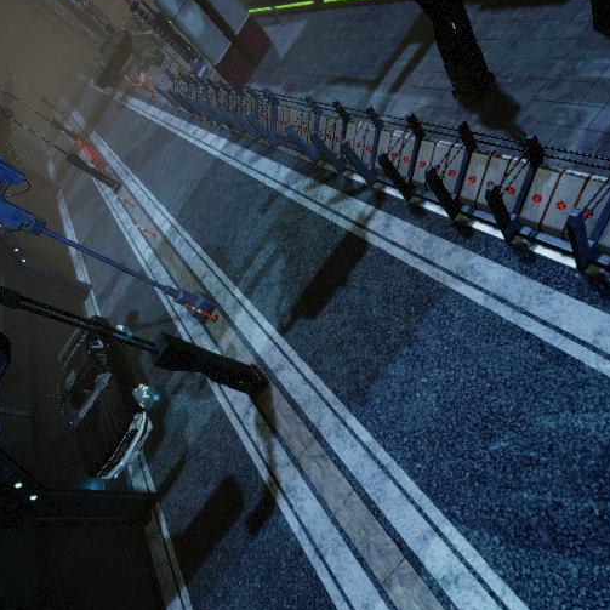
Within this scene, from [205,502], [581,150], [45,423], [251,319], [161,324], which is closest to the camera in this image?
[581,150]

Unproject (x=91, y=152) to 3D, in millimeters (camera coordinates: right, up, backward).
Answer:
(-13597, 9655, -26599)

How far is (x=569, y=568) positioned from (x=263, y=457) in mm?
5301

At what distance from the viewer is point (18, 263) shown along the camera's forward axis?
16.4 metres

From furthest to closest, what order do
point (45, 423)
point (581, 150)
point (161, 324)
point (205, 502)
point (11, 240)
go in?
point (11, 240)
point (161, 324)
point (45, 423)
point (205, 502)
point (581, 150)

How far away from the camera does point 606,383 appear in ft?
15.1

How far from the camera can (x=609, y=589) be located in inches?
150

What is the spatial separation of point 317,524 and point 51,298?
1562 centimetres

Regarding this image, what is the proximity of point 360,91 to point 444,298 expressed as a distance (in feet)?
22.9

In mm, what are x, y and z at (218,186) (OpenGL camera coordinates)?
(-2932, 4044, -13996)

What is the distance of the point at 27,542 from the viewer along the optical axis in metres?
7.31

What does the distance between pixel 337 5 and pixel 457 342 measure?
608 inches

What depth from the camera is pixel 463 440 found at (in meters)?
5.40

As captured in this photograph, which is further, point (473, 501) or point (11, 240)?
point (11, 240)

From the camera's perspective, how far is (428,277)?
274 inches

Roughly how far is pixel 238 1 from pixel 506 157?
43.2 feet

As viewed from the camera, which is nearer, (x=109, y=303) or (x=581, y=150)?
(x=581, y=150)

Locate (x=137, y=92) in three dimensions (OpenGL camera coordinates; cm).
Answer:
(-1088, 1378, -2736)

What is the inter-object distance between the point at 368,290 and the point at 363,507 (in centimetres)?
397

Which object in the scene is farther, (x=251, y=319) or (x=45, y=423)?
(x=45, y=423)

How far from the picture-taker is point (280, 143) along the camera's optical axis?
12112 mm

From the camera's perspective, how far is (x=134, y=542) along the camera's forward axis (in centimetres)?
887

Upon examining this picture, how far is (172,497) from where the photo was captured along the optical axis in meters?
8.98
